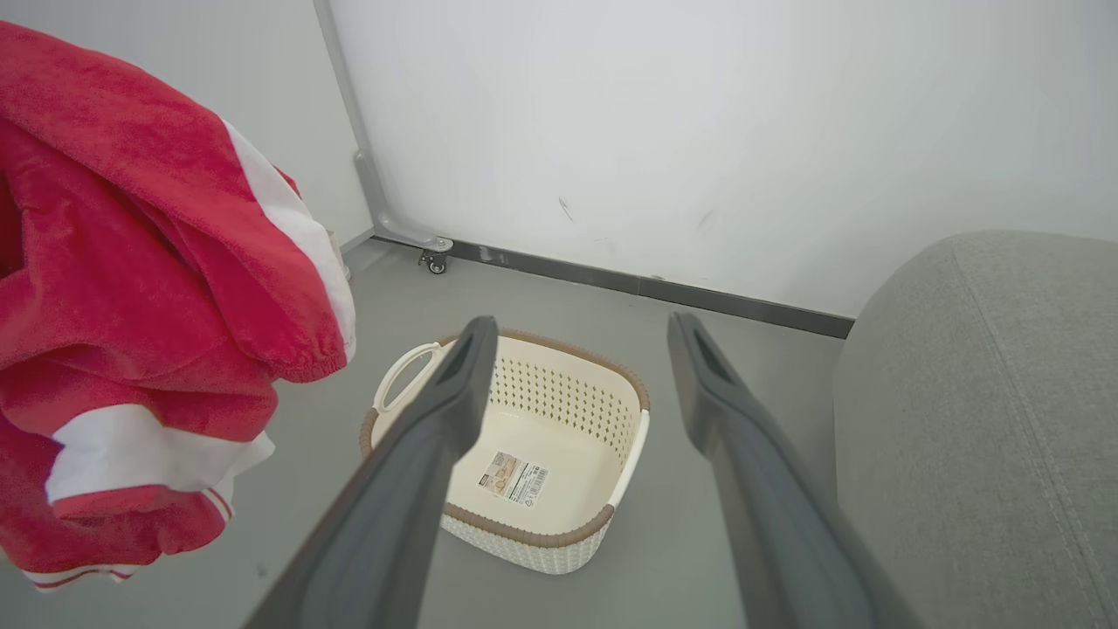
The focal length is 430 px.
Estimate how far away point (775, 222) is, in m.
0.667
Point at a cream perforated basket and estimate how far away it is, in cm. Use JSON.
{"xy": [564, 425], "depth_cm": 61.3}
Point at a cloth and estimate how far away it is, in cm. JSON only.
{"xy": [176, 300], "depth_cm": 17.7}
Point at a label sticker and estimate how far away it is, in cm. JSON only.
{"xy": [514, 479], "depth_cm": 56.3}
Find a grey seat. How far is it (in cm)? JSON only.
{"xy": [976, 372], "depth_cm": 28.0}
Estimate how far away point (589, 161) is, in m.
0.729
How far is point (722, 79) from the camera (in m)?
0.576
